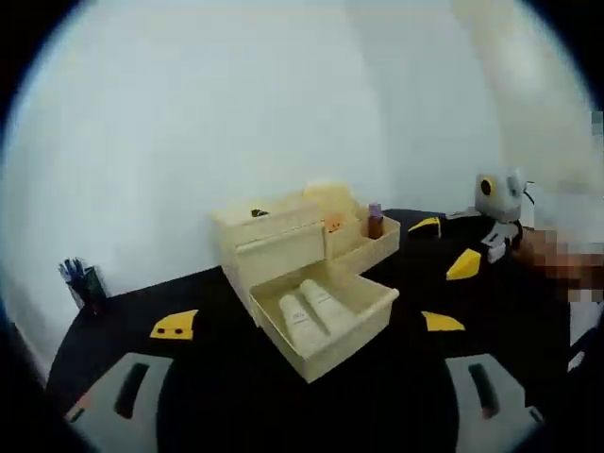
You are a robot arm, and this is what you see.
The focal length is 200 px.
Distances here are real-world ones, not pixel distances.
distance from the spot at pixel (448, 259) to the spot at pixel (157, 144)? Answer: Approx. 67.7 cm
Length of the straight line joining the spot at pixel (356, 160) and the spot at pixel (165, 84)? Answer: Approx. 65.9 cm
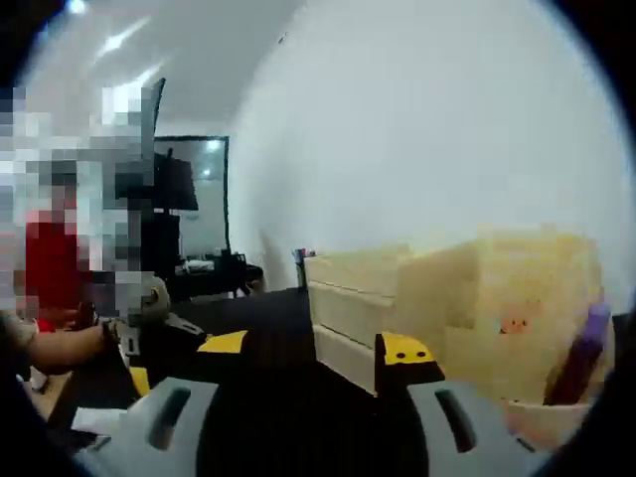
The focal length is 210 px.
distance from the spot at pixel (157, 163) to the spot at pixel (394, 294)? Answer: Approx. 117.9 cm
Length of the straight line joining the spot at pixel (227, 141) and the spot at pixel (161, 160)? Answer: Approx. 166.2 cm
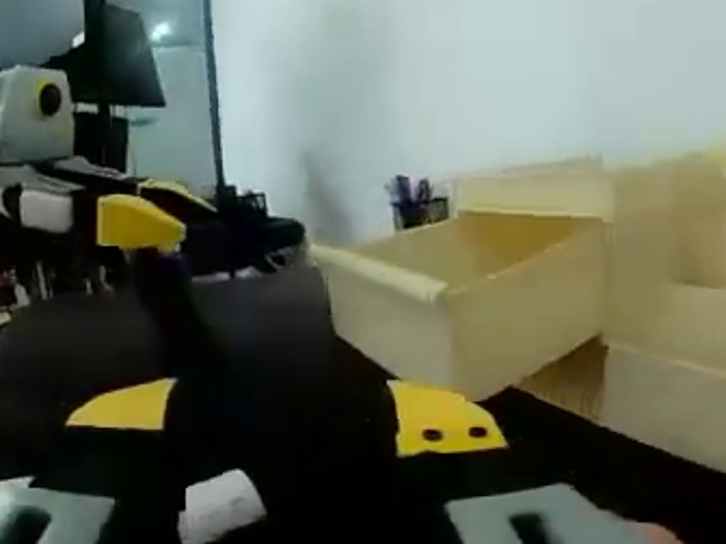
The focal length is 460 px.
distance from the spot at pixel (485, 115) to the spot at pixel (511, 404)? Answer: Approx. 49.1 cm
Length of the straight line joining the spot at pixel (286, 80) and the spot at pixel (534, 275)? Answer: Approx. 133.4 cm
